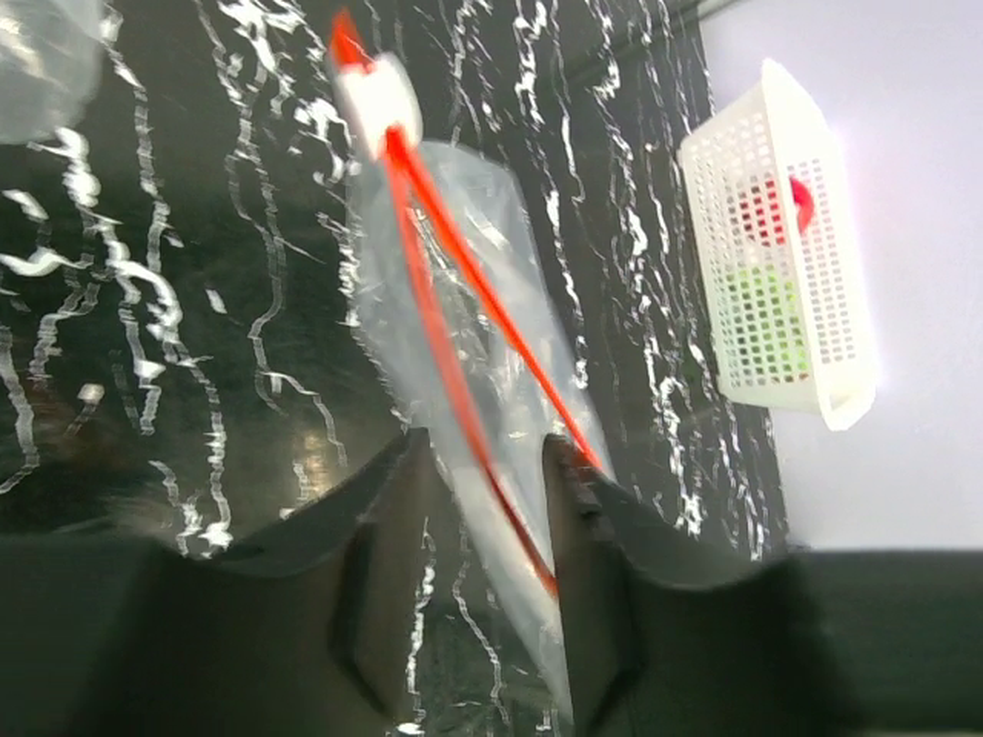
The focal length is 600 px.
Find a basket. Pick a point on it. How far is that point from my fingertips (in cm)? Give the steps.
Where the fingertips would meet: pixel (486, 451), depth ≈ 14.9 cm
Basket: pixel (762, 165), depth ≈ 54.3 cm
Forward = object depth − fingertip depth = 54.3 − 14.9 = 39.4 cm
Right of the fingertips ≈ 24.8 cm
Down from the fingertips ≈ -21.1 cm
Distance = √(forward² + right² + down²) = √(39.4² + 24.8² + (-21.1)²) = 51.1 cm
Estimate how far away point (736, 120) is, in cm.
56.0
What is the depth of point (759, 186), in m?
0.551
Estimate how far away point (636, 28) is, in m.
0.590
